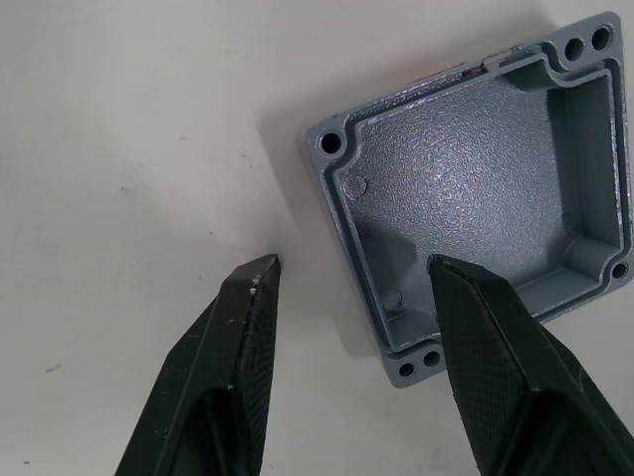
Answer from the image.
I need the actual distance from the lid at (477, 199) to the spot at pixel (102, 81), not the on-screen one. Round it. -> 9cm.
How far away does the lid at (477, 199) sit from the point where this was shot? Round it. -> 10cm.
Where along the depth axis is the spot at pixel (437, 212), counting from the camera? Round it. -> 10cm.
How much distance separates the camera from the spot at pixel (352, 366)? Round it. -> 11cm.
what depth is the spot at pixel (501, 364) at
Round it. -> 6cm.
Work out how far the spot at pixel (489, 208) is from the camera's viewpoint. Round it. -> 10cm.
I'd like the distance from the camera to the spot at pixel (536, 93). Round it. -> 10cm.
Which of these is closer to the viewer: the spot at pixel (216, 376) or the spot at pixel (102, 81)? -> The spot at pixel (216, 376).
